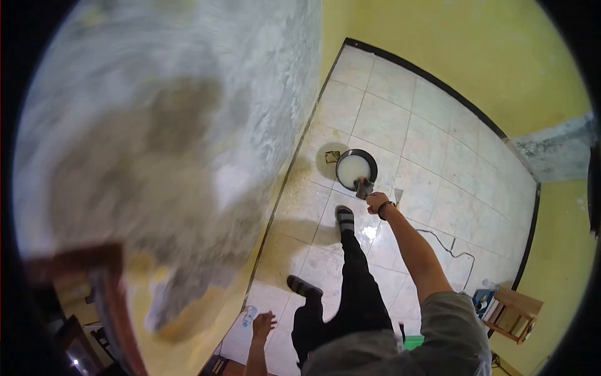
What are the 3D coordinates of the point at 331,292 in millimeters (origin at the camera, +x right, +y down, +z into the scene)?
(164, 740, 1233)

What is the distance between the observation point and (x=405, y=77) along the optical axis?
1217 mm

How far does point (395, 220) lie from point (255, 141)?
46.2cm

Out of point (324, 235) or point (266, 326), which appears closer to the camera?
point (266, 326)

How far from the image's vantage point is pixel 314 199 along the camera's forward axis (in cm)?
124.7

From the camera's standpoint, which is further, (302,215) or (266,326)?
(302,215)

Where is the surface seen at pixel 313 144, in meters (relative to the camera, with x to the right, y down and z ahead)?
(0.032, -0.305, 1.283)

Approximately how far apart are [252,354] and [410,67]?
199.9 cm

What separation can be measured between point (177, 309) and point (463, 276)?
195.6cm

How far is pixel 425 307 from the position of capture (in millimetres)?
244

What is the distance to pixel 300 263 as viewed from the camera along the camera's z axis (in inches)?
48.57

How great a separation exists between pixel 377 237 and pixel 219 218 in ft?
3.572

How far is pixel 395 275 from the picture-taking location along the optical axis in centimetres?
116.8

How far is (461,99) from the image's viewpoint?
117.3 centimetres

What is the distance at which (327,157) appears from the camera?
125.1cm

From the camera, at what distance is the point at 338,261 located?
1218 millimetres

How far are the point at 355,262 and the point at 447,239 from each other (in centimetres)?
97.7

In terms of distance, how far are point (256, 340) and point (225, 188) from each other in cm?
49.1

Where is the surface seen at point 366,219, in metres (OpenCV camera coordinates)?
(0.388, 0.204, 1.242)

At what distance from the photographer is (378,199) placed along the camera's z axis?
624 mm
